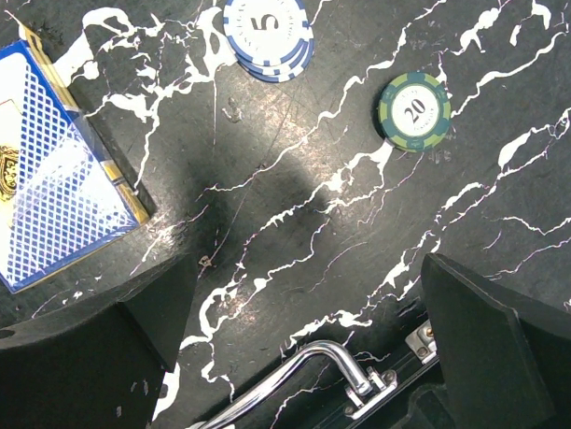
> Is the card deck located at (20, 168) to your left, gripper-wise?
yes
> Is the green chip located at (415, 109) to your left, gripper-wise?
no
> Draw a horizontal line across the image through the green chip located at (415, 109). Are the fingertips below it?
yes
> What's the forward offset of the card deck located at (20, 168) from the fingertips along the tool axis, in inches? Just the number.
1.8
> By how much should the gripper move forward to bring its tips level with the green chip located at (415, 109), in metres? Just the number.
0.096
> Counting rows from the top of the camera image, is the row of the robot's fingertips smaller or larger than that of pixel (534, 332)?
smaller
